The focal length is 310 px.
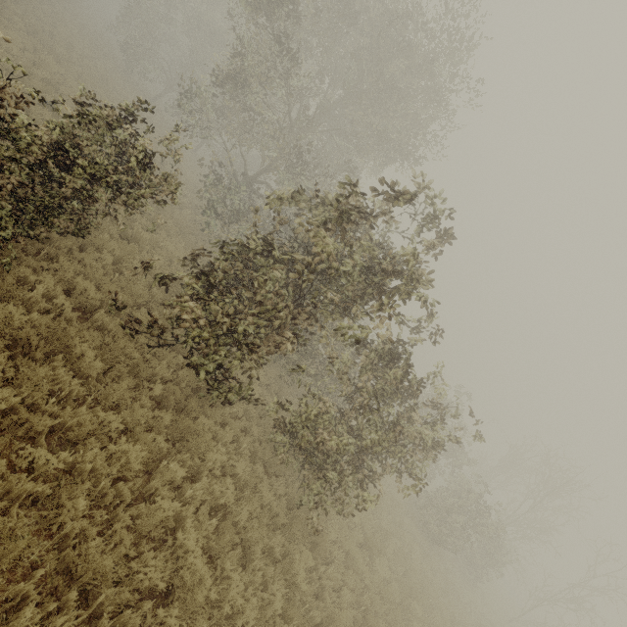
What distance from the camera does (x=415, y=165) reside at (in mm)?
17234

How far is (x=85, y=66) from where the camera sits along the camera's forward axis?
724 inches

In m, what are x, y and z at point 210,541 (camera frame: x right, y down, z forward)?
(-1.88, 4.14, 5.69)

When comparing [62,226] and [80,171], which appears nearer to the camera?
[80,171]

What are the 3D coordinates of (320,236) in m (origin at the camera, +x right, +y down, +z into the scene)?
(0.13, -1.37, 5.59)

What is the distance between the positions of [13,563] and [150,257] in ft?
27.7

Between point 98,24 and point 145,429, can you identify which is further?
point 98,24

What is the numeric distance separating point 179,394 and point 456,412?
25.8 feet

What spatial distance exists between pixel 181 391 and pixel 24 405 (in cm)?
352

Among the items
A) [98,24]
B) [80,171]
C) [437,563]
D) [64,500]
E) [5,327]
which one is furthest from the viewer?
[98,24]

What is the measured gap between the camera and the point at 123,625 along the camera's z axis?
13.2 ft

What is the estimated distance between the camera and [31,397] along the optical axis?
15.8ft

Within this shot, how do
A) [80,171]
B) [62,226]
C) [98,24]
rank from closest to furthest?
1. [80,171]
2. [62,226]
3. [98,24]

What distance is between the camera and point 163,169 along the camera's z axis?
18.3 meters

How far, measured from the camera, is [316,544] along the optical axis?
8.53 metres

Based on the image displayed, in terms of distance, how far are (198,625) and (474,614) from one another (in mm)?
19947

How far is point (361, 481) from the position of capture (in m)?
7.61

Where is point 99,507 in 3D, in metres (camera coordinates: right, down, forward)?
(-3.30, 3.00, 4.84)

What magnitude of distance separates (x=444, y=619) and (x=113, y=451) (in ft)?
49.6

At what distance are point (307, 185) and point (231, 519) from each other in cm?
1427

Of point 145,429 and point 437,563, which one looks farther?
point 437,563

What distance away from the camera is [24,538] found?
3.91 metres

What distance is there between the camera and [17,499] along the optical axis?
13.1 feet
